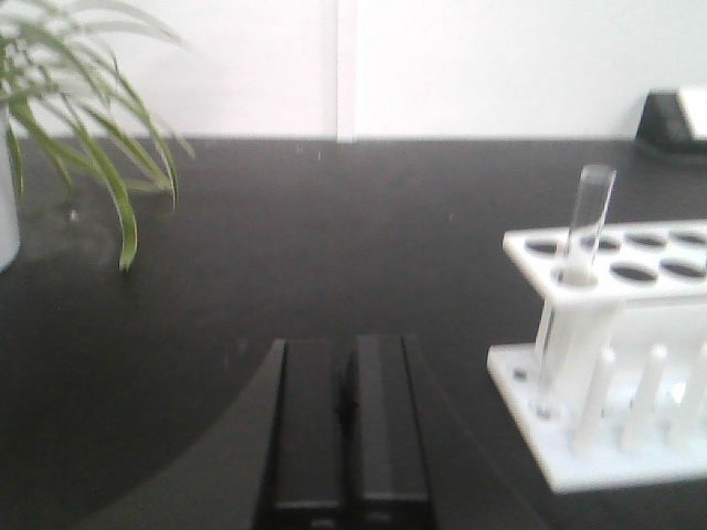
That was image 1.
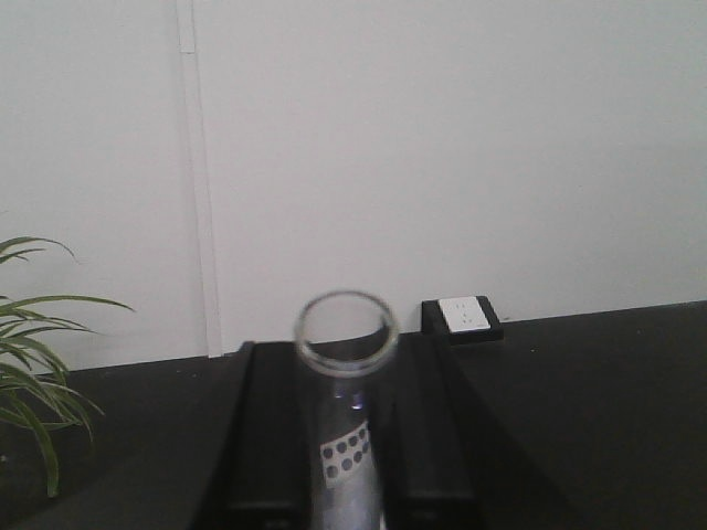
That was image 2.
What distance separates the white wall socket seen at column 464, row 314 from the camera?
111.5 centimeters
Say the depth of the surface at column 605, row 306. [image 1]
27.6 centimeters
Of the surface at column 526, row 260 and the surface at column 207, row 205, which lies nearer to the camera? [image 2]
the surface at column 207, row 205
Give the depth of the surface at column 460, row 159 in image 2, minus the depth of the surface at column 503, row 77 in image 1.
32.2 centimeters
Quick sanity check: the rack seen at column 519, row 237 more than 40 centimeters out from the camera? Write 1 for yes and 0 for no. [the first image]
0
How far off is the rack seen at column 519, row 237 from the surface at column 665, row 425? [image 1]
13.0 centimeters
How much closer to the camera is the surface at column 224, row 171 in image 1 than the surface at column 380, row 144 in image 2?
37.9 centimeters
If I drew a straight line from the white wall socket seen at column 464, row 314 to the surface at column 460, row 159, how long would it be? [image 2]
31.5 centimeters
